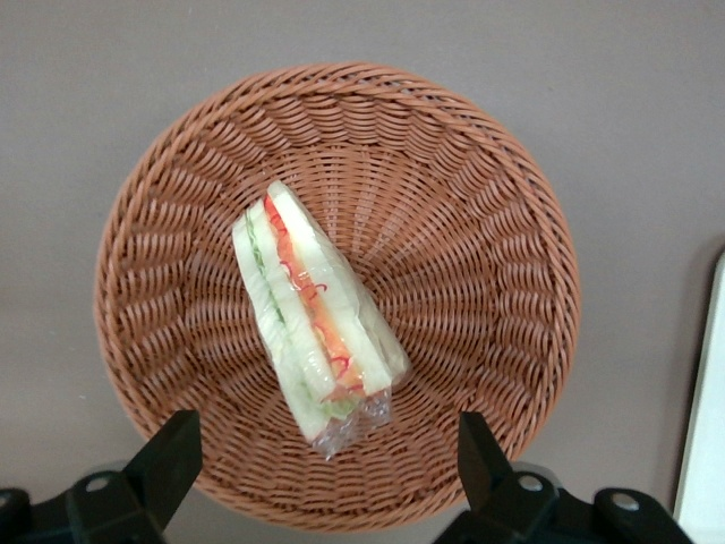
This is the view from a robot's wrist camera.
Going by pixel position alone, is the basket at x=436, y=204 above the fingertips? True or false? true
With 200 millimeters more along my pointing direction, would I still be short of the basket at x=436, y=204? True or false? false
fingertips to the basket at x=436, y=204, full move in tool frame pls right 6.0 centimeters, up 7.8 centimeters, forward 14.3 centimeters
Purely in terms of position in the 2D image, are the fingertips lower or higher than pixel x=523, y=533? higher
